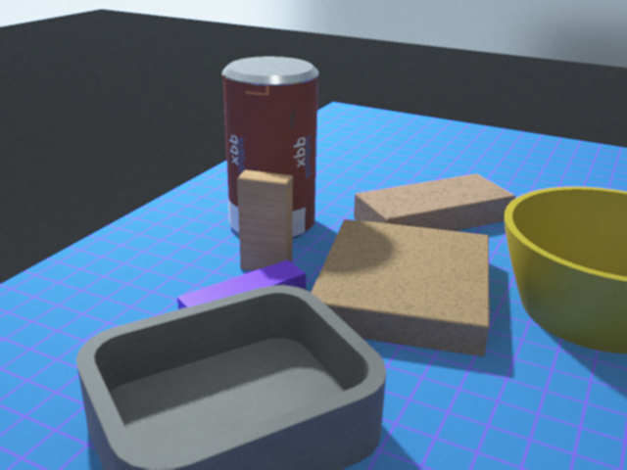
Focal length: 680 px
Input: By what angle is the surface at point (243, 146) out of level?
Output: 90°
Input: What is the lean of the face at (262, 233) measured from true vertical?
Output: 0°
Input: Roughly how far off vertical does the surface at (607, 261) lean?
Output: 21°
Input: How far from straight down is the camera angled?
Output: 63°
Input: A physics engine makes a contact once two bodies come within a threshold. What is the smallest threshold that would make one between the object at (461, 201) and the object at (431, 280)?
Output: 0.6 cm
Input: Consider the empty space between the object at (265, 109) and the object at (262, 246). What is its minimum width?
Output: 2.6 cm
